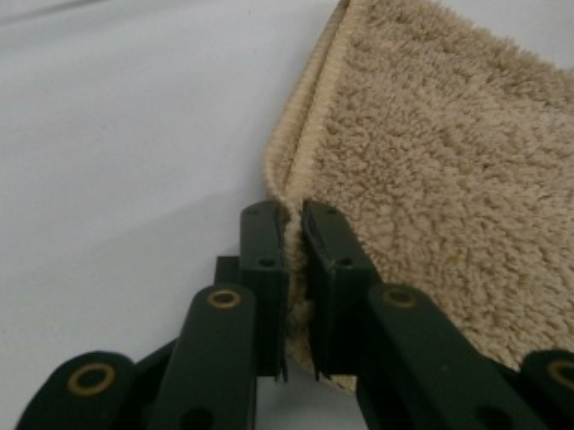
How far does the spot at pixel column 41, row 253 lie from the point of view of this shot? ~9.9 centimetres
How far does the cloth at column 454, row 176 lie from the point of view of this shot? ~11.9 centimetres
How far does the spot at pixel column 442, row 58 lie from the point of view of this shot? ~14.5 centimetres
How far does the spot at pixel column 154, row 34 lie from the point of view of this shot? ~13.5 centimetres
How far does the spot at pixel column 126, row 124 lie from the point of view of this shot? ~11.9 centimetres
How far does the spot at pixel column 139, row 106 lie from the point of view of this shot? ~12.3 centimetres
